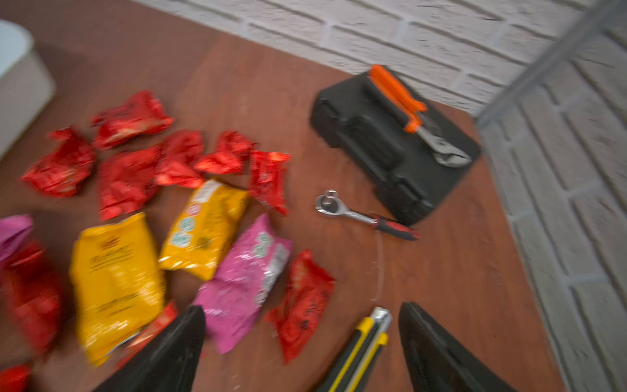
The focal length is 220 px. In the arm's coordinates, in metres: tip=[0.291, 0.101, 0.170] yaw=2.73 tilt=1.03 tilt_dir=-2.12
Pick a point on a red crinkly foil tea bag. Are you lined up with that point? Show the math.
Red crinkly foil tea bag: at (184, 146)
Where the gripper would land if lowered vertically: (271, 329)
Gap right in the picture ≈ -0.132 m
Gap up in the picture ≈ 0.190 m
Picture right, in the arm's axes = (cos(yaw), sin(yaw)) = (cos(2.73), sin(2.73)) = (-0.916, 0.400)
Picture up, in the arm's axes = (-sin(yaw), cos(yaw)) = (-0.400, -0.916)
Move = gap right × picture right + gap up × picture up = -0.132 × (-0.916, 0.400) + 0.190 × (-0.400, -0.916) = (0.045, -0.227) m
Target = tip + move = (0.291, 0.101) + (0.045, -0.227) = (0.336, -0.126) m
Length of the move = √(0.045² + (-0.227)²) = 0.231 m
Lined up (within 0.02 m)? 0.231 ≥ 0.02, so no
